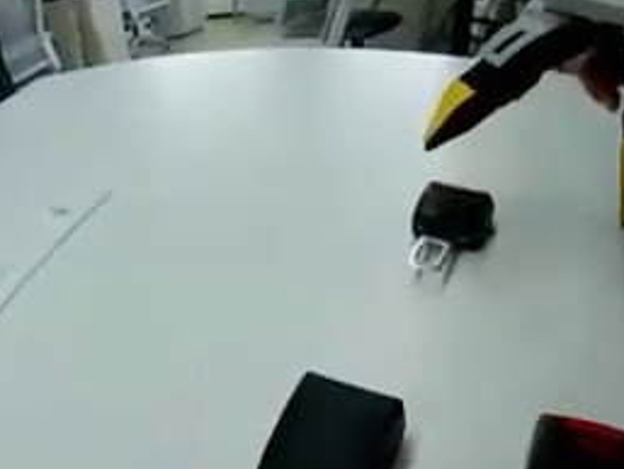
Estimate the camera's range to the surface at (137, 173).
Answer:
That's 482 millimeters.
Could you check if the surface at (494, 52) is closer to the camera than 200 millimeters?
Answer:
no
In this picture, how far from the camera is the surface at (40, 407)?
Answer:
Looks like 266 millimeters.
